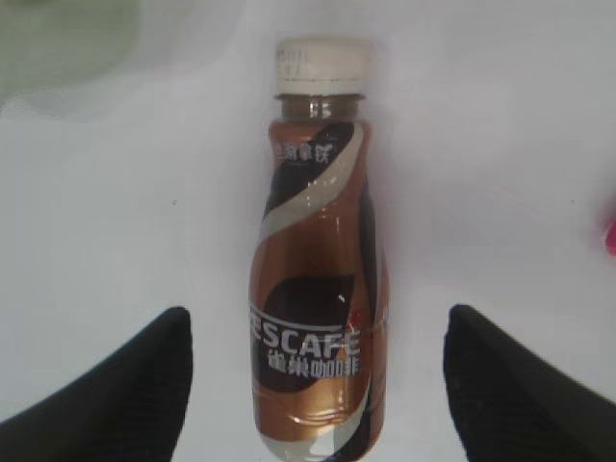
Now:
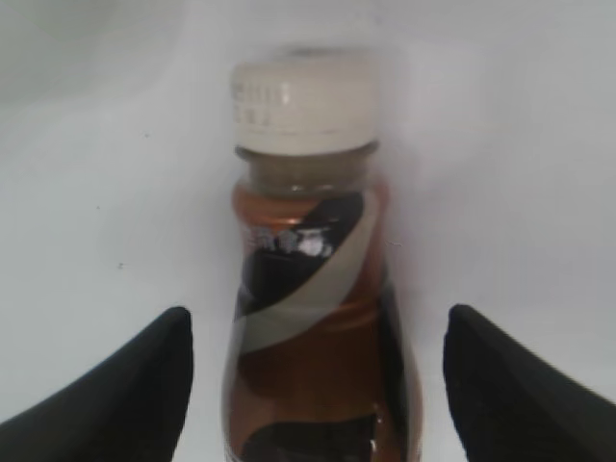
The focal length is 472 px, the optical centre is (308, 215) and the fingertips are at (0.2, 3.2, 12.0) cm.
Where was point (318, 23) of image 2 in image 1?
[331, 21]
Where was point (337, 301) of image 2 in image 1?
[334, 195]
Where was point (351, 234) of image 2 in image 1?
[345, 149]
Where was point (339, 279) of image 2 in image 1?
[336, 180]
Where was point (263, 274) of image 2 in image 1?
[286, 178]
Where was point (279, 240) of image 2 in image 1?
[300, 151]
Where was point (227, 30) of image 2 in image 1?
[269, 24]
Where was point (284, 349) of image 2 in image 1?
[297, 228]
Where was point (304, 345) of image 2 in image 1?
[310, 224]
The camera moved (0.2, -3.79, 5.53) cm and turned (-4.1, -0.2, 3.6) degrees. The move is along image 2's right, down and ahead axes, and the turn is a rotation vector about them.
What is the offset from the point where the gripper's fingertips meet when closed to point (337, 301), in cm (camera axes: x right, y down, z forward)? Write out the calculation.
Match in image 1: (334, 195)
Lens distortion: small
With the camera's turn undone = (334, 195) rotated by (4.1, 0.2, -3.6) degrees = (333, 159)
Parallax in y = 159 - 301 = -142 px
Pixels from centre = 159 - 215 = -56 px
Depth = (focal length * move down - pixels from centre * move ahead) / parallax = (472 * (-3.79) - (-56) * 5.53) / (-142) = (-1788.88 - (-309.68)) / (-142) = -1479.2 / (-142) = 10.4 cm
Right of the camera = (x - centre x) * depth / focal length = (337 - 308) * 10.4 / 472 = 0.6 cm
Down from the camera = (y - centre y) * depth / focal length = (301 - 215) * 10.4 / 472 = 1.9 cm
Offset = (right, down, depth) - fingertips = (0.6, 1.9, 10.4) - (0.2, 3.2, 12.0) = (0.4, -1.3, -1.6) cm
Between the fingers? maybe
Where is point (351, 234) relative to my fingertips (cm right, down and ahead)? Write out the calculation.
Match in image 1: (345, 149)
Lens distortion: small
With the camera's turn undone = (345, 149) rotated by (4.1, 0.2, -3.6) degrees = (342, 112)
Parallax in y = 112 - 234 = -122 px
Pixels from centre = 112 - 215 = -103 px
Depth = (focal length * move down - pixels from centre * move ahead) / parallax = (472 * (-3.79) - (-103) * 5.53) / (-122) = (-1788.88 - (-569.59)) / (-122) = -1219.29 / (-122) = 10.0 cm
Right of the camera = (x - centre x) * depth / focal length = (351 - 308) * 10.0 / 472 = 0.9 cm
Down from the camera = (y - centre y) * depth / focal length = (234 - 215) * 10.0 / 472 = 0.4 cm
Offset = (right, down, depth) - fingertips = (0.9, 0.4, 10.0) - (0.2, 3.2, 12.0) = (0.7, -2.8, -2.0) cm
Between the fingers? no
